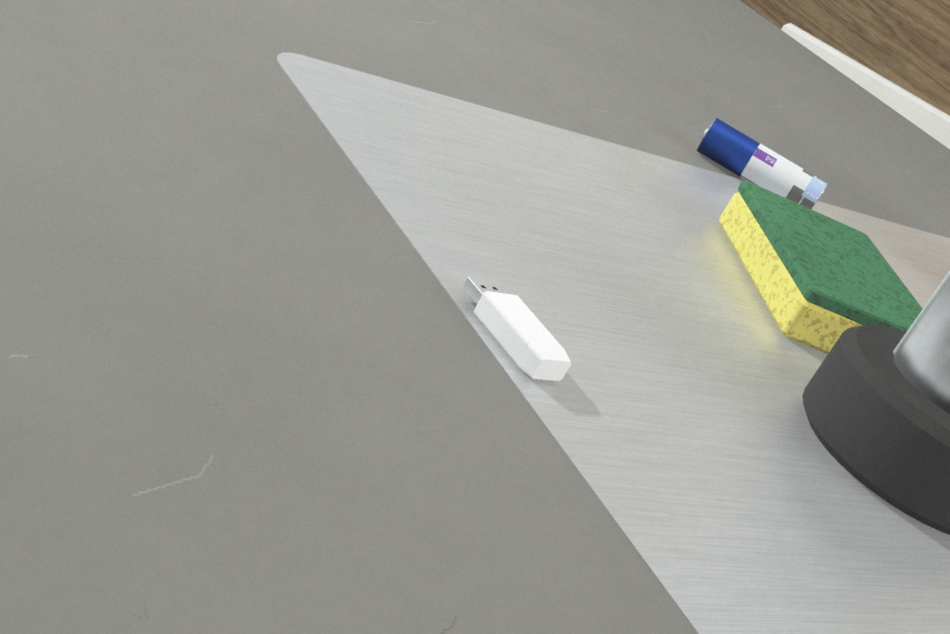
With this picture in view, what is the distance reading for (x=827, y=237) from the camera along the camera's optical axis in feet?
2.29

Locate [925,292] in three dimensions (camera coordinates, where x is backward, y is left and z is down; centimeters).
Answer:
(-79.5, -24.0, -1.3)

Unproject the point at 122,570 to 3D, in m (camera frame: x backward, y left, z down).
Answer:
(-0.311, 0.074, 0.053)

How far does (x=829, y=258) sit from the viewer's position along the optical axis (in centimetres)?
67.0

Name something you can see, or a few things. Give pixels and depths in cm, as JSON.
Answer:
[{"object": "plug", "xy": [518, 331], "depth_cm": 48.3}]

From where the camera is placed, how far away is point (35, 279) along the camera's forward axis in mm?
391

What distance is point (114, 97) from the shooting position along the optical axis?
20.26 inches

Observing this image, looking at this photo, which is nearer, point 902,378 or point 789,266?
point 902,378

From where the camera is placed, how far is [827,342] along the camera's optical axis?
0.63m

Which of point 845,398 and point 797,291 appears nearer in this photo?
point 845,398

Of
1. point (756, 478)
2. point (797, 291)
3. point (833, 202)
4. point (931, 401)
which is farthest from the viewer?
point (833, 202)

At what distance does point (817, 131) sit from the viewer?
1022 millimetres

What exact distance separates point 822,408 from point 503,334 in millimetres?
135

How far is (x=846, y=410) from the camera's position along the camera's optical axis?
53.5 cm

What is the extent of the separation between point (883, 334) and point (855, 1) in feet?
12.03

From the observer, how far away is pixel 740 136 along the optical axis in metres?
0.81

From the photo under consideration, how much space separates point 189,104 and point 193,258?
0.12 metres

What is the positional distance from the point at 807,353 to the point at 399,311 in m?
0.22
